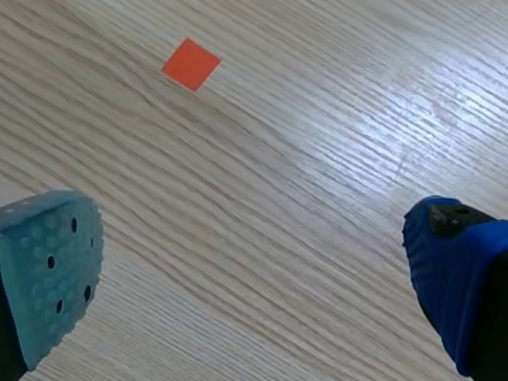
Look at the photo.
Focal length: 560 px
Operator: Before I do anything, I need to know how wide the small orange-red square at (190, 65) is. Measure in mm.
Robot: Around 19 mm across.
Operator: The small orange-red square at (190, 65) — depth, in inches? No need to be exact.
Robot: I'd say 10 in.
